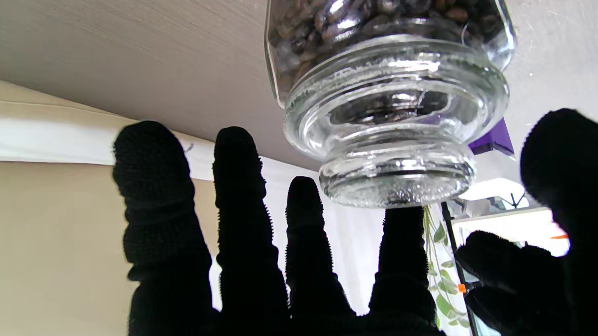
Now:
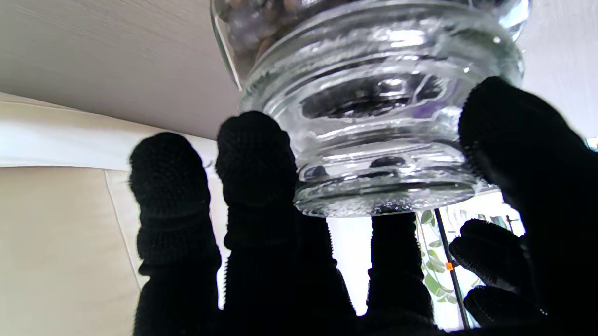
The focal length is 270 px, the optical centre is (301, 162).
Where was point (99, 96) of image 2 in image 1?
[142, 105]
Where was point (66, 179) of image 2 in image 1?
[107, 176]
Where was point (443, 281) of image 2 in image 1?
[456, 303]
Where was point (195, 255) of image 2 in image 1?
on the gripper
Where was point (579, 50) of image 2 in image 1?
[586, 74]
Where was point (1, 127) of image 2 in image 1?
[57, 128]
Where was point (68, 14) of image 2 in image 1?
[129, 34]
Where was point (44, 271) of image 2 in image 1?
[83, 258]
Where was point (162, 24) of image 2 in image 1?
[205, 44]
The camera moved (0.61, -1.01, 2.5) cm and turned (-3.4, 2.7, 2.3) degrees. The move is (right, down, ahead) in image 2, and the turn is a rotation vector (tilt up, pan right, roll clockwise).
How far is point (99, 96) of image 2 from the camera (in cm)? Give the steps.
Same point in image 1: (142, 105)
Lens distortion: small
With the camera's turn undone = (142, 105) rotated by (3.4, -2.7, -2.3) degrees = (119, 93)
Disparity in x = 119 - 99 = 20 px
Pixels from centre = 119 - 301 = -182 px
Depth = (focal length · move right - pixels from centre · move ahead) / disparity = (270 · 0.61 - (-182) · 2.5) / 20 = (164.7 - (-455)) / 20 = 619.7 / 20 = 31.0 cm
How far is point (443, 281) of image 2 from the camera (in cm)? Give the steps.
Same point in image 1: (456, 303)
Lens distortion: small
With the camera's turn undone = (456, 303) rotated by (3.4, -2.7, -2.3) degrees = (440, 274)
Disparity in y = 274 - 281 = -7 px, too small to triangulate
Depth by eye ≈ 82.0 cm
